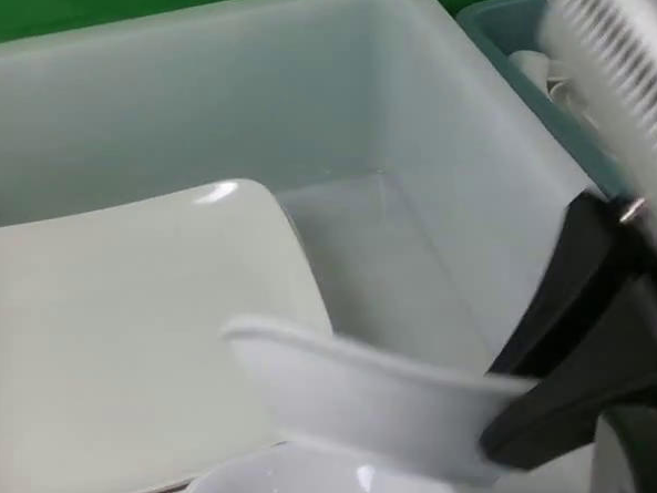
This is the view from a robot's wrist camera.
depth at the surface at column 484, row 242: 23 inches
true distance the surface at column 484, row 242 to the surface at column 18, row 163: 13 inches
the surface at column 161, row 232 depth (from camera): 25 inches
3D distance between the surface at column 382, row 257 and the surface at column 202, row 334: 6 inches
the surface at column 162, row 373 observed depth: 22 inches
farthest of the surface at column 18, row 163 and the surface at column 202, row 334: the surface at column 18, row 163
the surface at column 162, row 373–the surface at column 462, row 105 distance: 9 inches
